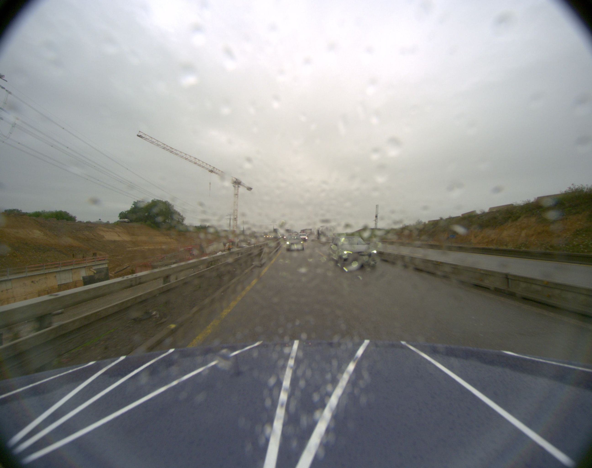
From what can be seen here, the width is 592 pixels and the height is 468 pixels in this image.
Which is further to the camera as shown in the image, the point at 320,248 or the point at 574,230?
the point at 320,248

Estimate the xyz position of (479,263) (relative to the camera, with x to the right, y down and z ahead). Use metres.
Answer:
(9.11, 1.36, 10.38)

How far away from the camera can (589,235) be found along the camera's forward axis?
12918 mm

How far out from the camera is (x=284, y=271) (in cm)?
957

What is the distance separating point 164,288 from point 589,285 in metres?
11.3

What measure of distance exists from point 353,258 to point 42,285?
148ft

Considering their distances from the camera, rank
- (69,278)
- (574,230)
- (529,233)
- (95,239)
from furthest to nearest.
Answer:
(95,239), (69,278), (529,233), (574,230)

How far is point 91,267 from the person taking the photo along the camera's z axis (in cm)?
3784

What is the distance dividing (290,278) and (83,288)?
4678 cm

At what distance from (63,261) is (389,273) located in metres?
52.1

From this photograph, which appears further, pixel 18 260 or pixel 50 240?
pixel 50 240

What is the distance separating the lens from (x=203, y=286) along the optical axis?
5.10 metres

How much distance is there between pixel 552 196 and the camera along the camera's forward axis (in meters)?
19.3

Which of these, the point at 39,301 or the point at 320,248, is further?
the point at 39,301

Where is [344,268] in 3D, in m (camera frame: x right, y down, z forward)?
(2.25, 1.53, 9.87)

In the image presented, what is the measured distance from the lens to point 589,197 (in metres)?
14.4

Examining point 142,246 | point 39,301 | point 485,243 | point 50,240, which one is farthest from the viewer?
point 142,246

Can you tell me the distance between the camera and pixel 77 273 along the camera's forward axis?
1396 inches

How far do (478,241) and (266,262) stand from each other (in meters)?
23.6

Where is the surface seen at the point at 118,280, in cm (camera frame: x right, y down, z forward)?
(-4175, 1020, 4870)

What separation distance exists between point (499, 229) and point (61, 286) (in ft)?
194

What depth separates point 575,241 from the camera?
13253 millimetres

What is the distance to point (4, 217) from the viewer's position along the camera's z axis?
4442 centimetres
